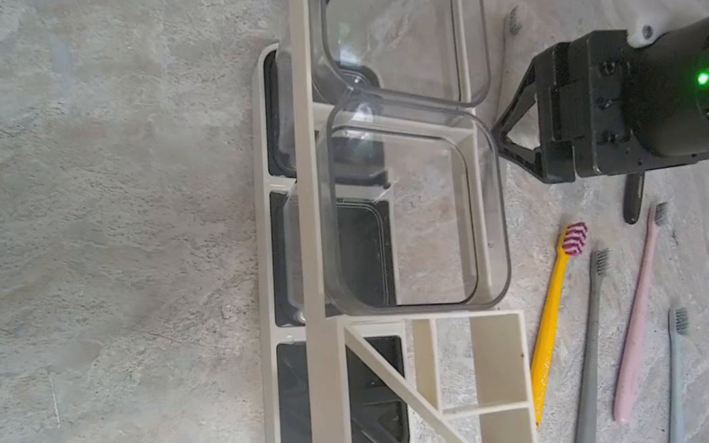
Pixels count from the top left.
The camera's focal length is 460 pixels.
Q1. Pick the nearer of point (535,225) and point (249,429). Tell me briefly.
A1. The closer one is point (249,429).

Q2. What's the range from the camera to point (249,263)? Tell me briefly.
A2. That's 9.8 inches.

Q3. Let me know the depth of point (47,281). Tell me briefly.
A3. That's 8.3 inches.

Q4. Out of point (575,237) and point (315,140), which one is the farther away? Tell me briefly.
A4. I think point (575,237).

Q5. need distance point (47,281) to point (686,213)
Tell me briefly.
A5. Roughly 19.2 inches.

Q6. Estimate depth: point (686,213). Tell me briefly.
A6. Its depth is about 16.3 inches.

